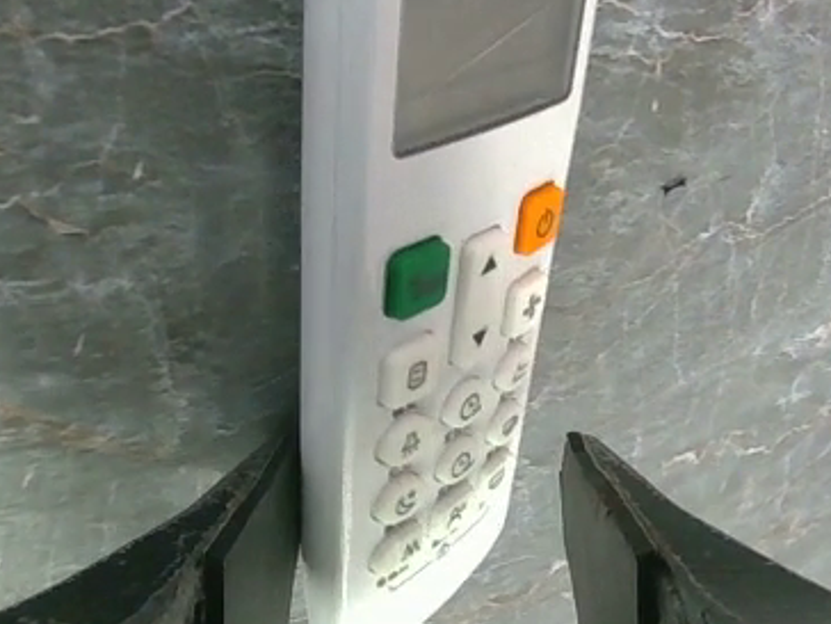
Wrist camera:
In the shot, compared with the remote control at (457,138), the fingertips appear lower.
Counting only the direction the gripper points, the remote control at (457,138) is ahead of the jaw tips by 0.8 cm.
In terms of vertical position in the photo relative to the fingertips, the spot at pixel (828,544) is further down.
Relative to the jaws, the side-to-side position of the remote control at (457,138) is 0.4 cm right.
